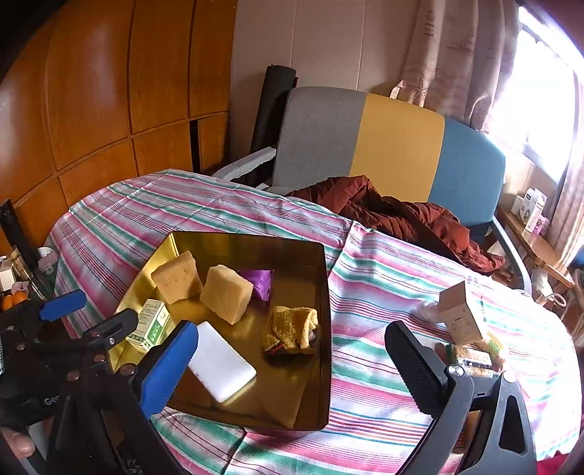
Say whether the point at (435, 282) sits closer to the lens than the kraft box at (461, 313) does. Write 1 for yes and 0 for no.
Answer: 0
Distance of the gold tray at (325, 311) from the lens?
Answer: around 27.9 centimetres
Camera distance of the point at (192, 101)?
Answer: around 93.7 centimetres
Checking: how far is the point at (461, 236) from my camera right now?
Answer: around 52.4 centimetres
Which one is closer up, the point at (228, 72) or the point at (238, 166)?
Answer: the point at (238, 166)
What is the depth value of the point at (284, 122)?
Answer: around 97.1 centimetres
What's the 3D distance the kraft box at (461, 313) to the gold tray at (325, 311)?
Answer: around 20.9 centimetres
